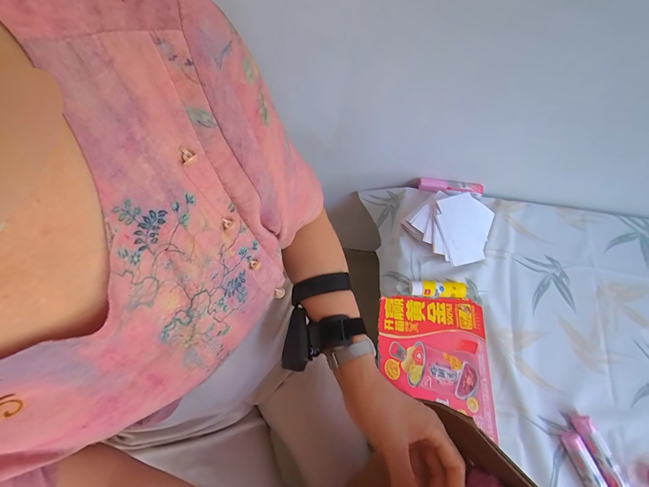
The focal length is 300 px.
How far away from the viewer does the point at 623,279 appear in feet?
1.99

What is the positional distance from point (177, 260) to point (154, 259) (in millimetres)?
14

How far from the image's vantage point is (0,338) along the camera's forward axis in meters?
0.16

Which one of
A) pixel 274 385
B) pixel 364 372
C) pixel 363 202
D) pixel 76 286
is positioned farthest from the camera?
pixel 363 202

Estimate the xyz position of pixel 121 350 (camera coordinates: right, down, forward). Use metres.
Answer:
(-0.149, 0.079, 0.219)

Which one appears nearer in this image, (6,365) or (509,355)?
(6,365)

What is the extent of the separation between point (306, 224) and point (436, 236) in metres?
0.34

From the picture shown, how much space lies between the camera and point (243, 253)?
0.26 metres

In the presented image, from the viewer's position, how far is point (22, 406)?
0.18 meters

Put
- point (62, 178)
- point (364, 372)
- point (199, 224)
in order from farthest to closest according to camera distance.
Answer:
point (364, 372)
point (199, 224)
point (62, 178)

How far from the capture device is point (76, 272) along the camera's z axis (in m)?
0.17

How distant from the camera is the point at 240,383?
389 millimetres

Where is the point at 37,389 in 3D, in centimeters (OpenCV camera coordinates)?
(-17.7, 9.0, 18.2)

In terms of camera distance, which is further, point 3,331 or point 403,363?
point 403,363

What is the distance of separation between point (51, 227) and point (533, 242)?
2.496 ft

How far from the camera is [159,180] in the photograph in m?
0.19

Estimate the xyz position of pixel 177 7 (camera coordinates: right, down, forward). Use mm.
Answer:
(-81, -130, 164)

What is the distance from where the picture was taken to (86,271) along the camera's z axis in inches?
6.78

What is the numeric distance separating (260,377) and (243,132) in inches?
13.52

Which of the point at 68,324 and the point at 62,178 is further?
the point at 68,324

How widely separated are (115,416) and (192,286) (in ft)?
0.39

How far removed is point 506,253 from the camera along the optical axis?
624 millimetres

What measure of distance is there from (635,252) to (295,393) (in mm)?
752
